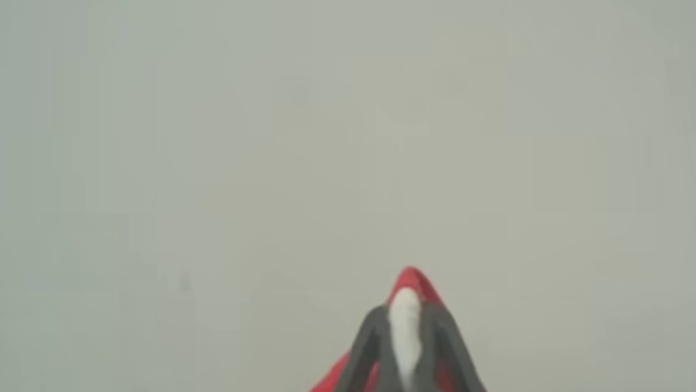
Question: Find the distance between the point at (13, 150) and the camera.
Answer: 538 millimetres

Question: Is the point at (439, 214) in excess of 700 millimetres from the lens? (yes/no)
Answer: No

Question: How far off is the point at (439, 214) from the point at (262, 264)?
Answer: 144 millimetres

Question: Please identify which of the point at (360, 298) and the point at (11, 227) is nearest the camera.
Answer: The point at (360, 298)

Question: Quick one: the point at (336, 20) nearer the lens than the point at (651, 197)? (yes/no)
Answer: No

Question: How far from the camera would you say the point at (262, 264) is?
Answer: 462 millimetres

